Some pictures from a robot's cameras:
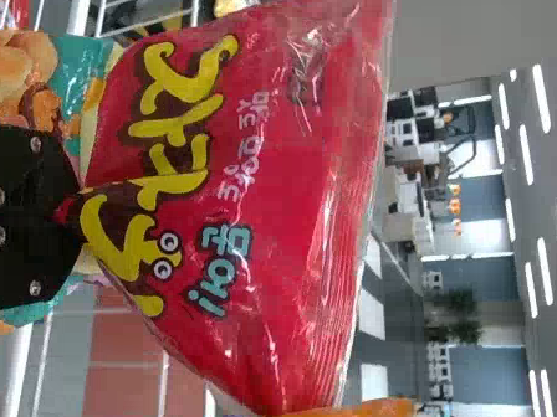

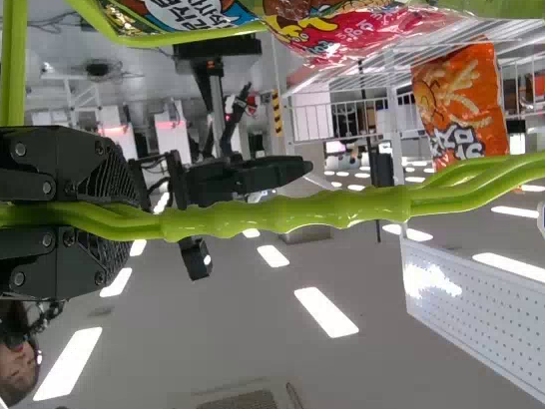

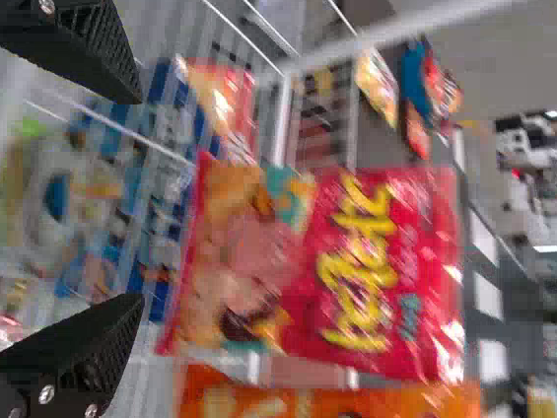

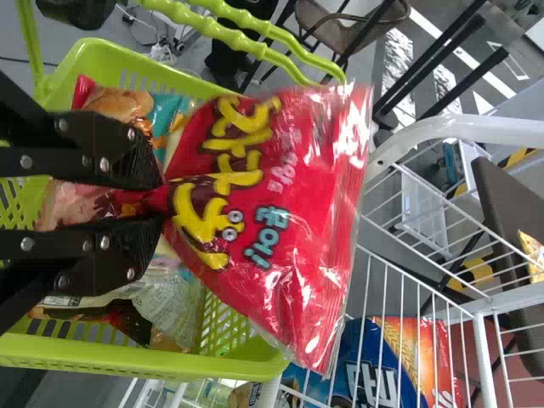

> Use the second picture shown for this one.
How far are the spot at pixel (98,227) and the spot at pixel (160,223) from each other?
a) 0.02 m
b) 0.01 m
a)
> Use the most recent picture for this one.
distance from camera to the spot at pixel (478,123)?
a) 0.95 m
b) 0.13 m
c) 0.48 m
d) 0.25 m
d)
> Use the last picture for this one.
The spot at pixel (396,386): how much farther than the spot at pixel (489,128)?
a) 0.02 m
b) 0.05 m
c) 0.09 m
c)
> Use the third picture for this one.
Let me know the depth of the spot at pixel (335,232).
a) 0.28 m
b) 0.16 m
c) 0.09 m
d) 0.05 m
a)
